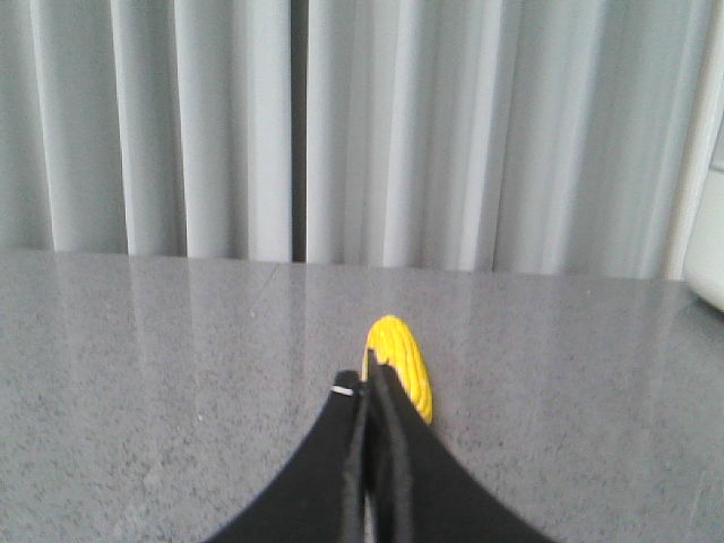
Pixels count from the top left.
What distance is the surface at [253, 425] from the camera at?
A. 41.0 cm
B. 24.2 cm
A
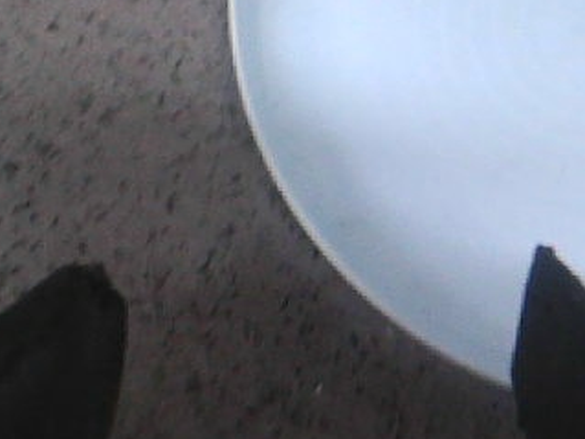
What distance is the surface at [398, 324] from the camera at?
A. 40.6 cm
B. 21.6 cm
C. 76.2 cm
B
